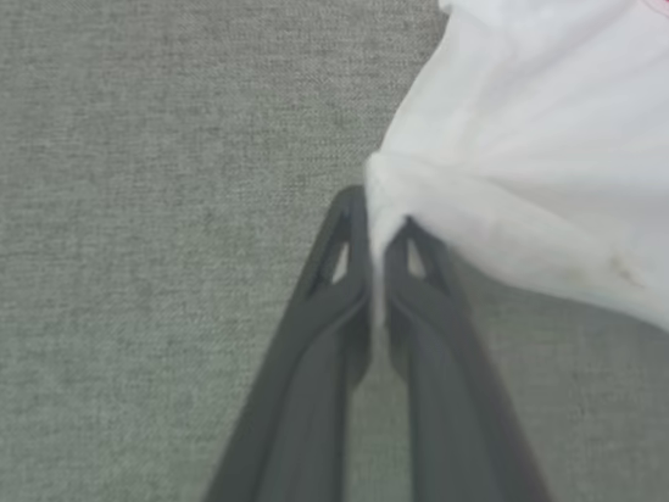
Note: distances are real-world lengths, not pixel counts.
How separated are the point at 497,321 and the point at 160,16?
121 millimetres

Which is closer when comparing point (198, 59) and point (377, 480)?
point (377, 480)

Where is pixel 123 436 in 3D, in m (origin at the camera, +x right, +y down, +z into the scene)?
(-0.045, 0.039, 0.140)

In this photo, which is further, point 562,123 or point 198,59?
point 198,59

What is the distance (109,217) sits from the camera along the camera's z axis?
0.497ft

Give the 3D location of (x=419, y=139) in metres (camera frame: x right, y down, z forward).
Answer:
(0.020, -0.026, 0.138)

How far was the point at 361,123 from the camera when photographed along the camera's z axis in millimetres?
150

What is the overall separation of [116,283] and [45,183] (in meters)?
0.03

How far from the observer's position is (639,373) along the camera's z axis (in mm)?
133

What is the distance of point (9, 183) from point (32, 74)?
0.101ft

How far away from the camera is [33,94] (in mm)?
161

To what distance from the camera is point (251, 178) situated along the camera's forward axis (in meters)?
0.15

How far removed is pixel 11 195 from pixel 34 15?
0.176 feet

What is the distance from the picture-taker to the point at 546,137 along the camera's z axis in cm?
13.4

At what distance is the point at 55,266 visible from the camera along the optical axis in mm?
150

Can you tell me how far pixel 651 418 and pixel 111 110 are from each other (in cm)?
15.0

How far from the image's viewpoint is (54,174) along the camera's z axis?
0.15 metres

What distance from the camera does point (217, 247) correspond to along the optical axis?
0.15 metres

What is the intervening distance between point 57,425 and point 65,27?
0.337 feet

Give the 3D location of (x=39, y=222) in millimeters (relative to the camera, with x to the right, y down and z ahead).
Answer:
(-71, -7, 153)
